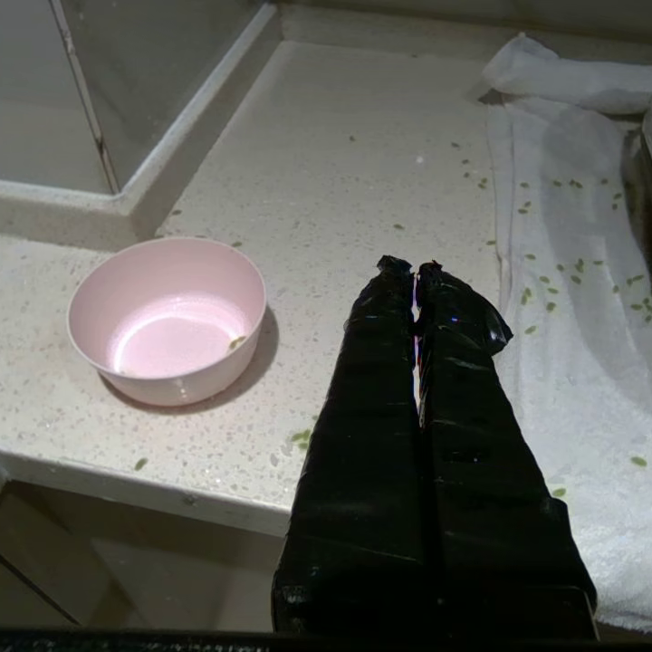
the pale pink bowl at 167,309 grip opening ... 117 millimeters
